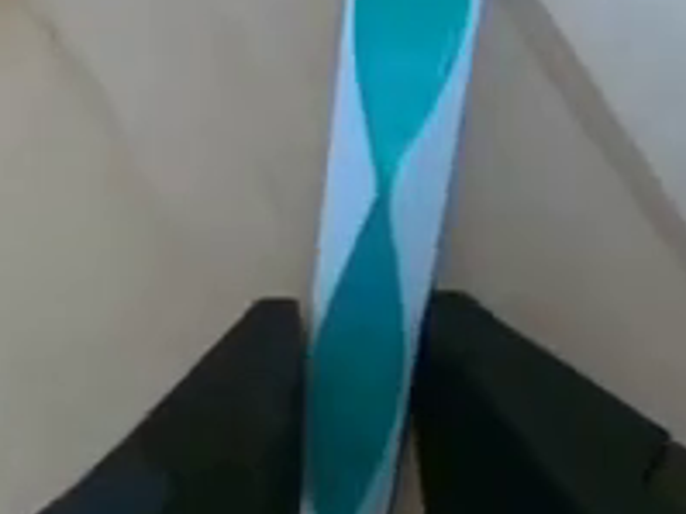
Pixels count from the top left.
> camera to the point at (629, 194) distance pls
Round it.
Roughly 9 centimeters.
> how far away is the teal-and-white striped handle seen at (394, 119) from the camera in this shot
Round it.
9 centimeters, roughly.
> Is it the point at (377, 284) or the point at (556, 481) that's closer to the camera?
Looks like the point at (556, 481).
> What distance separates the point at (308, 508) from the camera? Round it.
Looks like 9 centimeters.
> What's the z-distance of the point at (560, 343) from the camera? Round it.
It's about 9 centimeters away.
